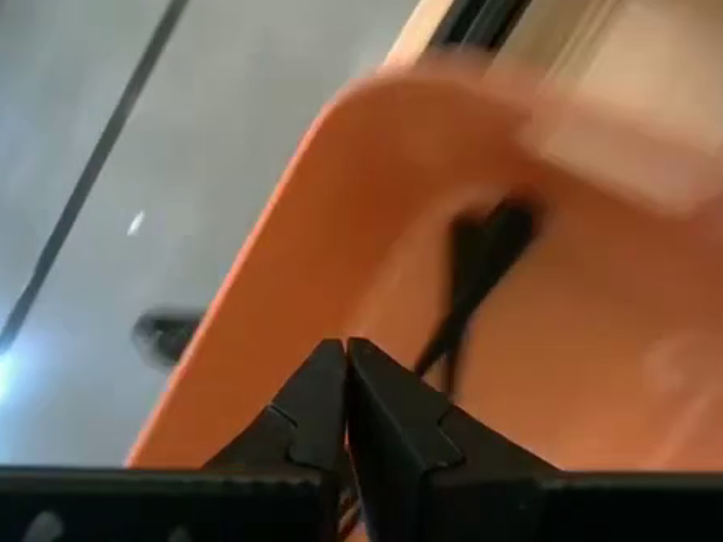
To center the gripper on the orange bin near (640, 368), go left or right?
right
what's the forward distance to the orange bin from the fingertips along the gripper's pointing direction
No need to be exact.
~0.06 metres
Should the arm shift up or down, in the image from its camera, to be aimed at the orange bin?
down
